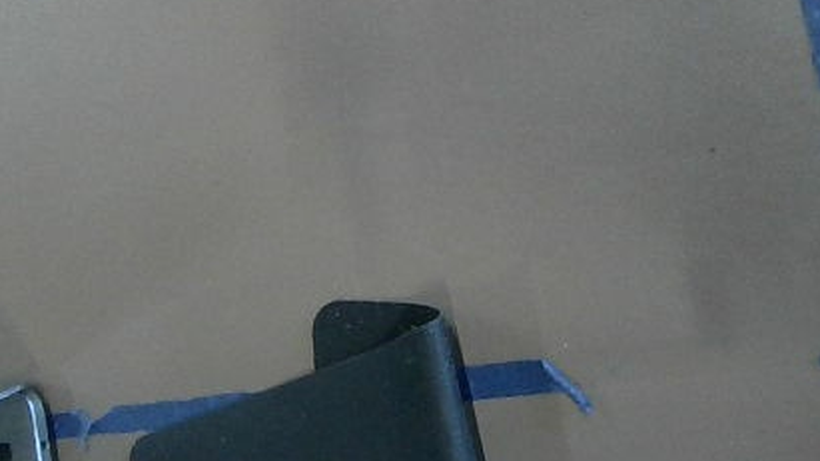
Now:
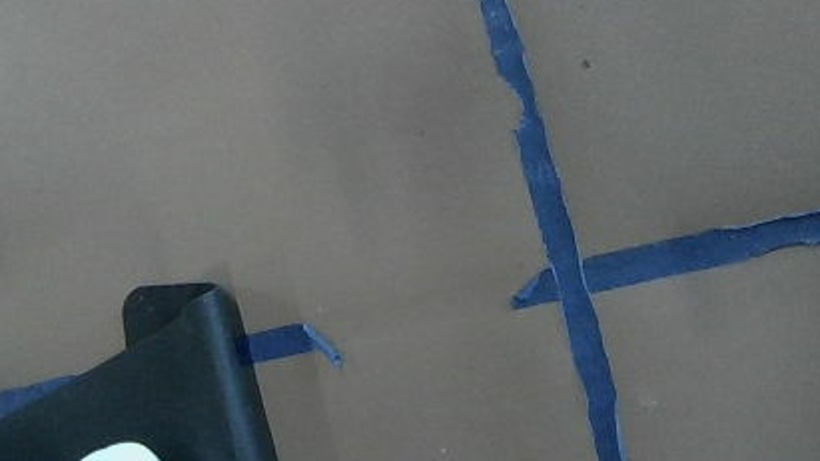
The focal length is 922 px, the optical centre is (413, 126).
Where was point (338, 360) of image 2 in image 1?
[587, 406]
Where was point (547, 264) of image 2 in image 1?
out of view
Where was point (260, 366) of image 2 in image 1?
[482, 403]
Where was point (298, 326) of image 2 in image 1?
[535, 362]
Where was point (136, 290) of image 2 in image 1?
[331, 304]
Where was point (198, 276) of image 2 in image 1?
[408, 295]
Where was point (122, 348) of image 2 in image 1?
[310, 368]
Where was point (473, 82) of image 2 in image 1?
[786, 94]
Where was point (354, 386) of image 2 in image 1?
[604, 438]
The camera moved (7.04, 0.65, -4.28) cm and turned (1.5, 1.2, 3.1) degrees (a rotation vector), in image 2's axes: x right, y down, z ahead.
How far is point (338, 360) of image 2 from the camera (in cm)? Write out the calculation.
In image 1: (587, 406)
Lens distortion: small
Corrected for the turn = (587, 406) rotated by (-1.5, -1.2, -3.1) degrees = (584, 422)
Disparity in x = 584 − 338 = 246 px
Pixels from centre = 584 − 413 = 171 px
Depth = (focal length × move right − pixels from centre × move ahead) / disparity = (922 × 7.04 − 171 × (-4.28)) / 246 = (6490.88 − (-731.88)) / 246 = 7222.76 / 246 = 29.4 cm
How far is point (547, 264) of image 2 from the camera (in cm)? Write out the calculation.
In image 1: out of view, so can't triangulate
Estimated depth ≈ 26.6 cm
